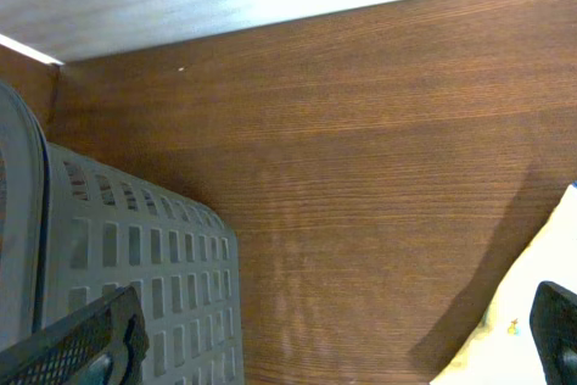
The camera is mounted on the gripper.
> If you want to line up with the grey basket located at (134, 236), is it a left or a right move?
To bring the tool in line with the grey basket located at (134, 236), nudge it left.
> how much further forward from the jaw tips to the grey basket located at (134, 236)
Ignoring sideways offset, the grey basket located at (134, 236) is ahead of the fingertips along the gripper's axis by 15.9 centimetres.
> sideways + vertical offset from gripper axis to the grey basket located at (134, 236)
To line the gripper up with the grey basket located at (134, 236) in its own frame, it should move 14.7 centimetres left and 9.7 centimetres down.
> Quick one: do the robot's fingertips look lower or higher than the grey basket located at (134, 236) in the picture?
The robot's fingertips are lower in the picture.
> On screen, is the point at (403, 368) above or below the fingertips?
In the 2D image, the point at (403, 368) is below the fingertips.
